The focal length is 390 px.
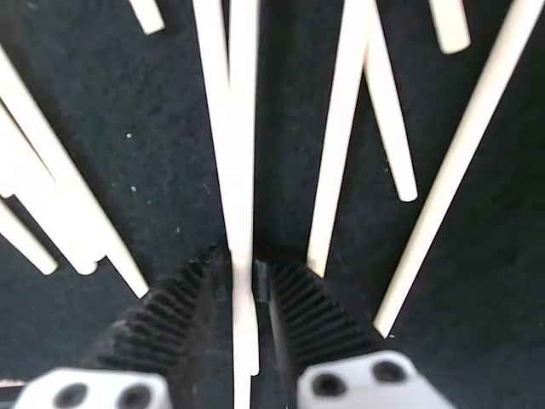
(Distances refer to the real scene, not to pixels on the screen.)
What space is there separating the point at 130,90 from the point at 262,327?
0.280ft

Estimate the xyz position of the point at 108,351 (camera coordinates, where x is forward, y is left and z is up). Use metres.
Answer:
(0.084, 0.035, -0.033)

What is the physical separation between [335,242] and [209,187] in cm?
4.0

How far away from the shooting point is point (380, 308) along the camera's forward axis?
0.408 ft

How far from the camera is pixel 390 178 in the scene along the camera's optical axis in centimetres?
10.4

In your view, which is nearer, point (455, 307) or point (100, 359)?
point (100, 359)

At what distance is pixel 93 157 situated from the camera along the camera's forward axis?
104mm

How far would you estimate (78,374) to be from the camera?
75 mm

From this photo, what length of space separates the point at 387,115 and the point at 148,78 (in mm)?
59

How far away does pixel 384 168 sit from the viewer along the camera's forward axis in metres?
0.10

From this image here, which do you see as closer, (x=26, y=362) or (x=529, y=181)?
(x=529, y=181)

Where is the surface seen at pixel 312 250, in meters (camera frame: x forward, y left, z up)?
(0.114, -0.013, -0.015)

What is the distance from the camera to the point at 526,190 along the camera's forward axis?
4.07 inches

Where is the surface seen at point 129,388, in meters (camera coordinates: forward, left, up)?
(0.073, 0.026, -0.035)

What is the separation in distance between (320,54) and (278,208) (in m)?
0.04

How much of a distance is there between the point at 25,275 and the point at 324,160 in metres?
0.10

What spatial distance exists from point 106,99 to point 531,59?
0.10m

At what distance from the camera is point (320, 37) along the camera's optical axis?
8.8cm

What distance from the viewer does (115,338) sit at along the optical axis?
0.285ft

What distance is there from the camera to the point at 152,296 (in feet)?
0.32
